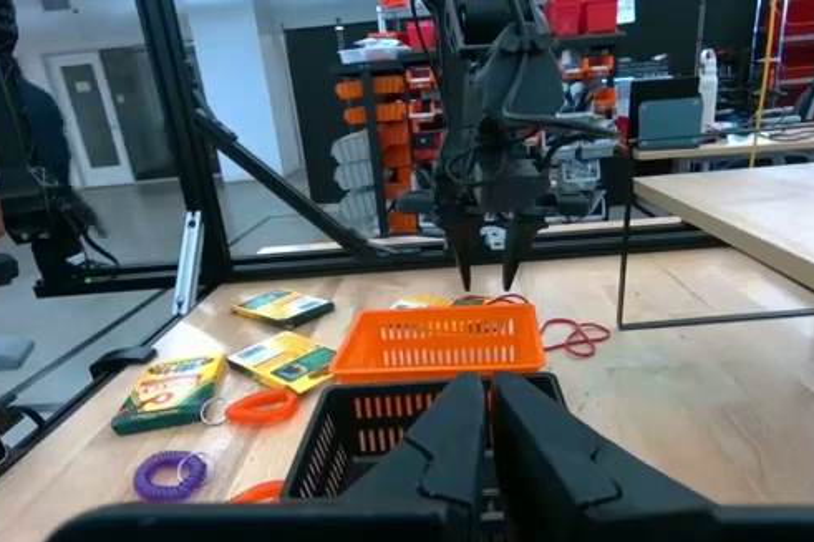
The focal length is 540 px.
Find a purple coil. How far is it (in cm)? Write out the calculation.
Location: (199, 474)
Opposite edges: (135, 476), (206, 476)
Span in the image = 206 - 135 = 71 px
Real span ≈ 5.0 cm
Distance = focal length · real span / span in the image = 540 · 5.0 / 71 = 38.0 cm
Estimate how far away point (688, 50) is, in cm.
324.6
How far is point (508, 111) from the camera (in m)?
0.413
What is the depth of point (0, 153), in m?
0.709
